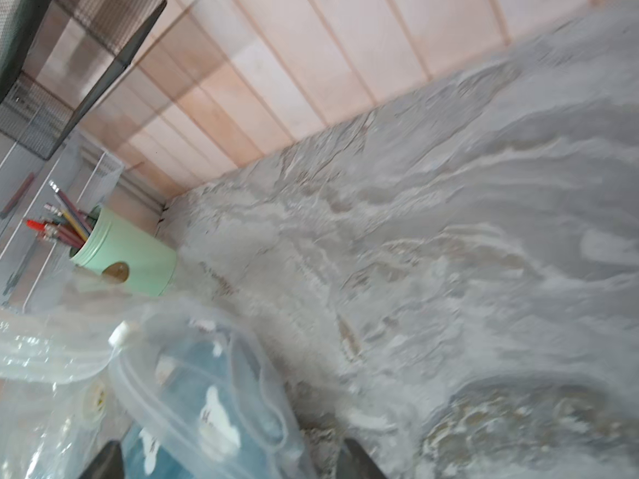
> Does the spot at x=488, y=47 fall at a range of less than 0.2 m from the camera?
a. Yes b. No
b
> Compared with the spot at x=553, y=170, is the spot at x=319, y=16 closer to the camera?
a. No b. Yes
a
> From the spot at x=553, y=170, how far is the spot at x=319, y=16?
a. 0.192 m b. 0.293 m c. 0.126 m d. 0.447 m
b
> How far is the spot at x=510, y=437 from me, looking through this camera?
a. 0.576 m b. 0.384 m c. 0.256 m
c
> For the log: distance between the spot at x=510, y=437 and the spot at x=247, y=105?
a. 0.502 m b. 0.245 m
a
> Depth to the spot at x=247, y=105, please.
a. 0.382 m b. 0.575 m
b
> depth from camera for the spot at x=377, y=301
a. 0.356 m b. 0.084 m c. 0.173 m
a
